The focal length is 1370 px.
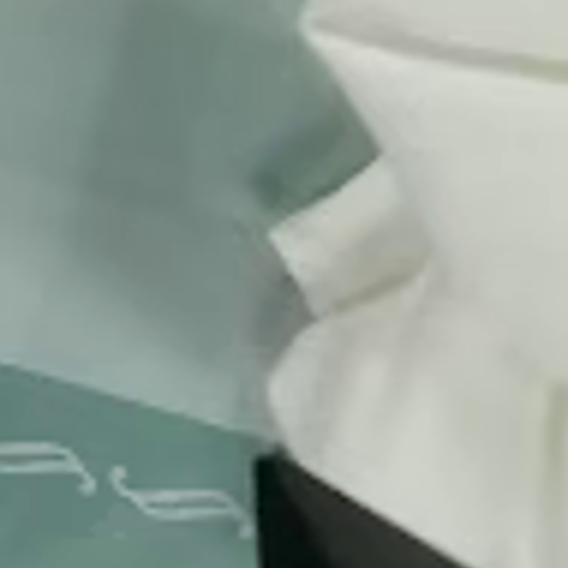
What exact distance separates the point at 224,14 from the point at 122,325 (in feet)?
0.226

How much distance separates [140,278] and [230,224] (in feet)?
0.072

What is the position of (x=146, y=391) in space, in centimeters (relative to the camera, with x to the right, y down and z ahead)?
(-2.9, 2.3, 29.5)

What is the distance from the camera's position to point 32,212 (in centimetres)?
27.8

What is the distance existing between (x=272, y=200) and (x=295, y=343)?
33 millimetres

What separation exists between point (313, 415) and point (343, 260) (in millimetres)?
35

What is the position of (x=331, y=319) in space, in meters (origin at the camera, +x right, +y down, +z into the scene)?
(0.010, 0.007, 0.293)

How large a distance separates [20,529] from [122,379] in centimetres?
4.3

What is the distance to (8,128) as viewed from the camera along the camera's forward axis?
271mm

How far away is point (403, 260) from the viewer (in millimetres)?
288

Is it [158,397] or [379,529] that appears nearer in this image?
[379,529]

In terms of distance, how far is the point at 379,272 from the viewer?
289mm

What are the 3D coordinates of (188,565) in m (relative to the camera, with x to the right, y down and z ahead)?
(-0.022, 0.063, 0.311)

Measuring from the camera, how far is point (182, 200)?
281mm

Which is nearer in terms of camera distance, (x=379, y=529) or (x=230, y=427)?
(x=379, y=529)

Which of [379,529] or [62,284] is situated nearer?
[379,529]

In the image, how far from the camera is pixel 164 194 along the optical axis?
0.280m

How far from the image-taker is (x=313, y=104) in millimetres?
278

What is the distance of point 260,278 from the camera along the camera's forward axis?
289 millimetres

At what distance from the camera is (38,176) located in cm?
27.5
